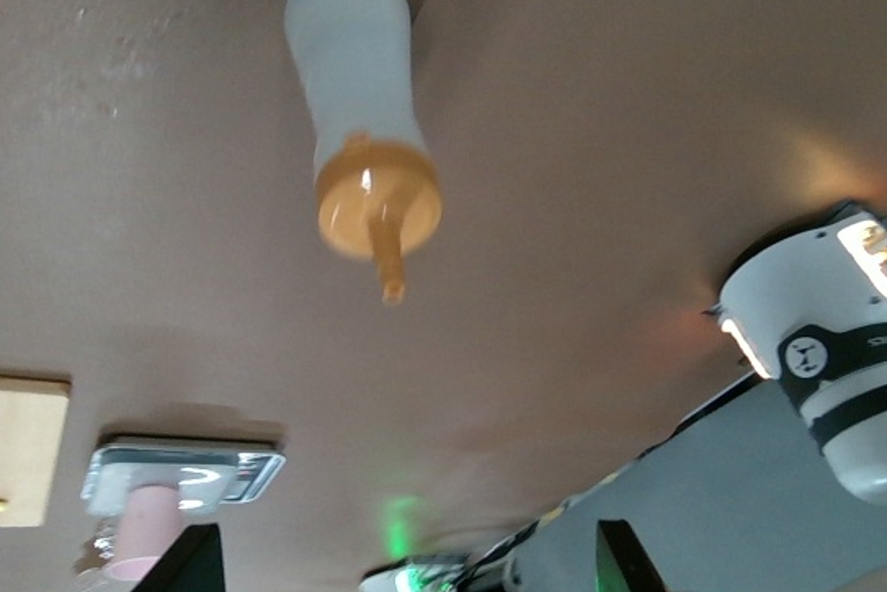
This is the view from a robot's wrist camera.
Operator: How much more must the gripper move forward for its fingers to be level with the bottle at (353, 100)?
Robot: 0.137 metres.
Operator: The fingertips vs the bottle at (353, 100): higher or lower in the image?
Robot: Lower.
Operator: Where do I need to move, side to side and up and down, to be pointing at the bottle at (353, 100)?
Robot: Left: 0.033 metres, up: 0.134 metres.
